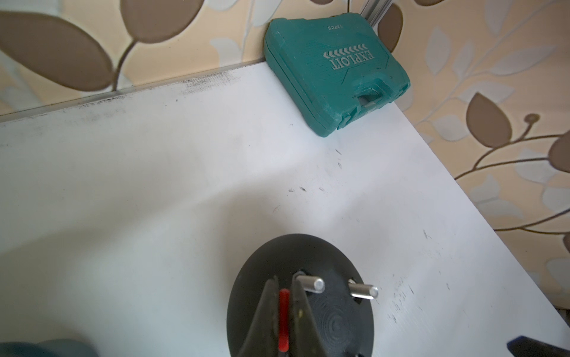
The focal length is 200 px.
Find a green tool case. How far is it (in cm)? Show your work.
Location: (341, 76)
Edges: (304, 19), (366, 112)
Size in pixels = sqrt((366 - 304)^2 + (112 - 19)^2) = 112 px
True size: about 18.5 cm
Depth = focal length * true size / size in pixels = 200 * 18.5 / 112 = 33.0 cm
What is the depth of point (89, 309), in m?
0.170
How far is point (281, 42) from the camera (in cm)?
30.9
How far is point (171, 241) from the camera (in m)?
0.210
